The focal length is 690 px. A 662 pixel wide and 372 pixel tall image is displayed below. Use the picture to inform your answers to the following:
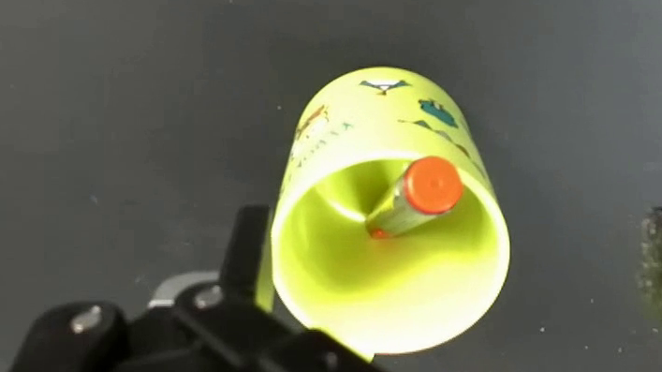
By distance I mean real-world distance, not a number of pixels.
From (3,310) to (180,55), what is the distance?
0.192m

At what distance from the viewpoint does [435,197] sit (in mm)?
213

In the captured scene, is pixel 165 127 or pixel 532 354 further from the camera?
pixel 532 354

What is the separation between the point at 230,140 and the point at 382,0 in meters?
0.101

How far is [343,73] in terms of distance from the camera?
1.054ft

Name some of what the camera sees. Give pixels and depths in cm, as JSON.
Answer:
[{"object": "yellow-green mug", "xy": [375, 119], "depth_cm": 26.1}, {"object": "marker", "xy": [416, 200], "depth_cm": 21.4}]

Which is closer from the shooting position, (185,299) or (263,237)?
(185,299)

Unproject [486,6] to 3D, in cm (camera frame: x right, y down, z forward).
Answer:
(7.0, -8.1, 30.3)

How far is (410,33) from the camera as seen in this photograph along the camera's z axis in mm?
310

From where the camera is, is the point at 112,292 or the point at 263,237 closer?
the point at 263,237

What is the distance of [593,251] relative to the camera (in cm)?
36.2

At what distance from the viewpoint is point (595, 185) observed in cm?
34.3

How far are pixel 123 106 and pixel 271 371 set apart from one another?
26.8 cm

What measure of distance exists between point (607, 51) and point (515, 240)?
0.352ft

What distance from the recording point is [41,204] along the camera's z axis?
0.363 m

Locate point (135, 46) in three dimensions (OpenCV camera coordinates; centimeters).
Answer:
(-9.2, -6.6, 31.9)

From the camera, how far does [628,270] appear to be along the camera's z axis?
0.366 metres

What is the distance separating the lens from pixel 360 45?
314mm
